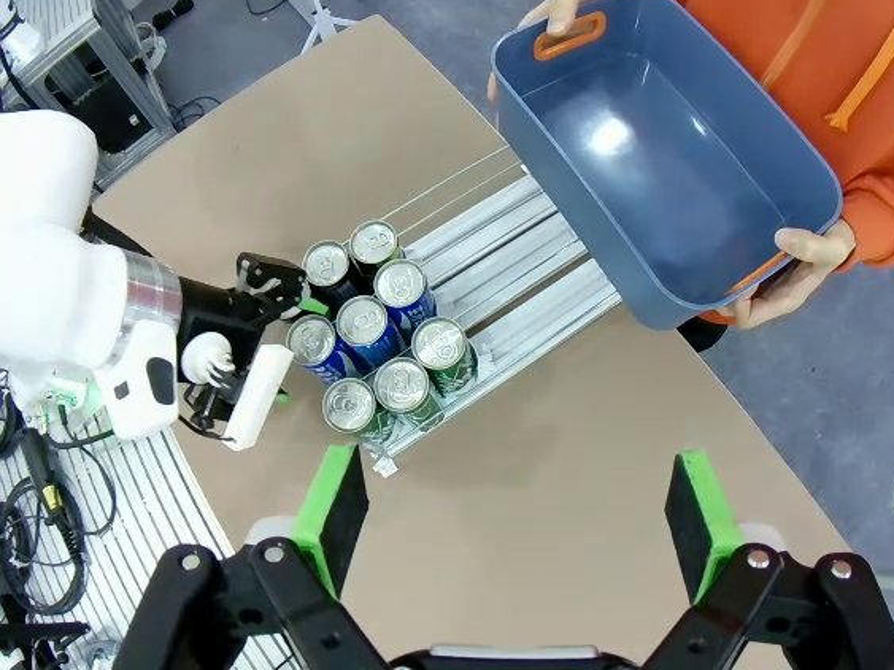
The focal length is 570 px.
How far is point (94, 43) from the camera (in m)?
1.252
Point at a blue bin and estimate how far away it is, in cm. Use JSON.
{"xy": [664, 154], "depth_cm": 53.7}
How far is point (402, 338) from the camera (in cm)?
62.0
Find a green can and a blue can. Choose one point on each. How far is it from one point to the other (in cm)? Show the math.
Green can: at (404, 392), depth: about 51.6 cm
Blue can: at (366, 327), depth: about 54.0 cm
Difference across the image: about 7.2 cm
Depth difference = 54.0 - 51.6 = 2.4 cm
Total distance = sqrt(difference across the image^2 + depth difference^2) = sqrt(7.2^2 + 2.4^2) = 7.6 cm
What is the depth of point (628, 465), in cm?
62.3
